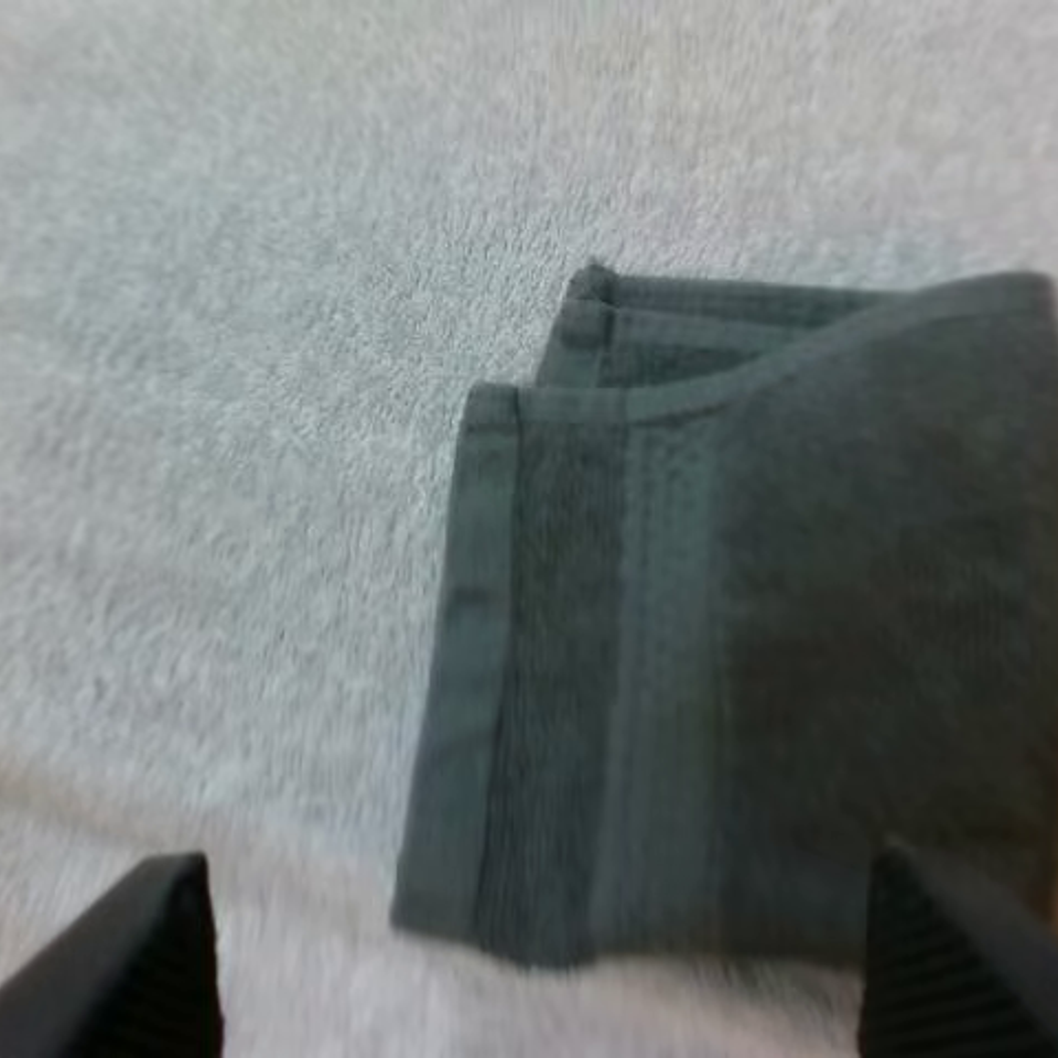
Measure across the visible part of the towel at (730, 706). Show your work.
Real size ≈ 15.2 cm
Edge pixels: (727, 954), (737, 286)
Apparent size = sqrt((737 - 727)^2 + (954 - 286)^2) = 668 px
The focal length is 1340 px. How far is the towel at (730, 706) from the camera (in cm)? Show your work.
Depth = focal length * real size / apparent size = 1340 * 15.2 / 668 = 30.5 cm
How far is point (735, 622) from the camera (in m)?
0.29
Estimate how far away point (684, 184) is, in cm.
32.6
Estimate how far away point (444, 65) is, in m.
0.35
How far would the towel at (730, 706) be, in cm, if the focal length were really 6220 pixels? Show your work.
Depth = focal length * real size / apparent size = 6220 * 15.2 / 668 = 141.5 cm
